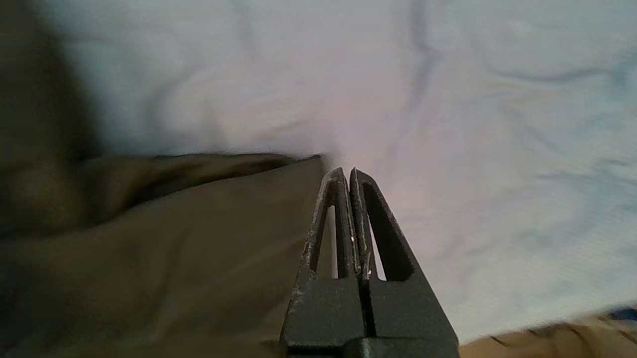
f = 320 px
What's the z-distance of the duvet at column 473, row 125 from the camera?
approx. 38 cm

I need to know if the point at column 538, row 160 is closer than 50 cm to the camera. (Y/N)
Y

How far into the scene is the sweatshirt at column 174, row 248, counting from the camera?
approx. 37 cm

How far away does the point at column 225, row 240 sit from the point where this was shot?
approx. 37 cm

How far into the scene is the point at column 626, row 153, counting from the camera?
approx. 42 cm

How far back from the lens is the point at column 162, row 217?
approx. 36 cm

